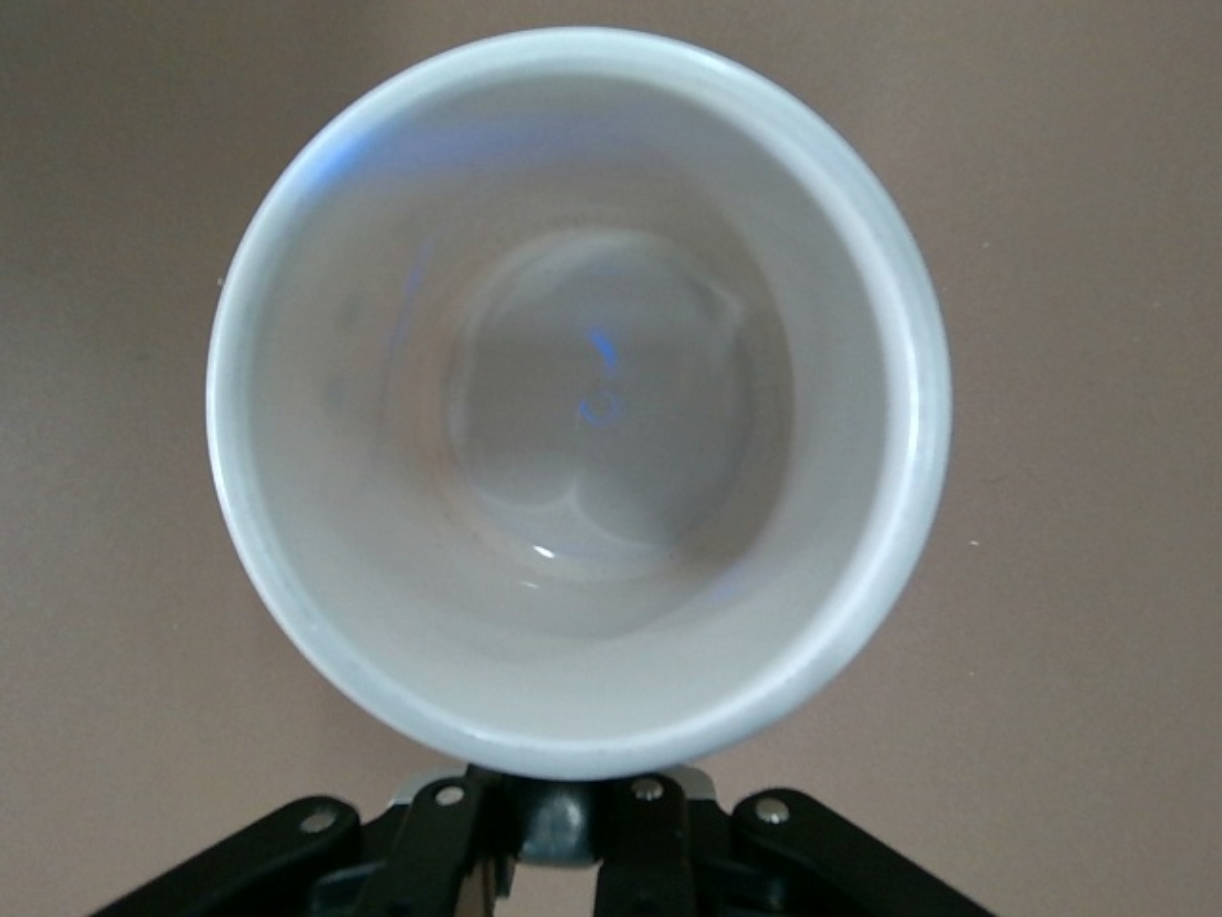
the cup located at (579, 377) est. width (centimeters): 9.7
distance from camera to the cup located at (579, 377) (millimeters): 176
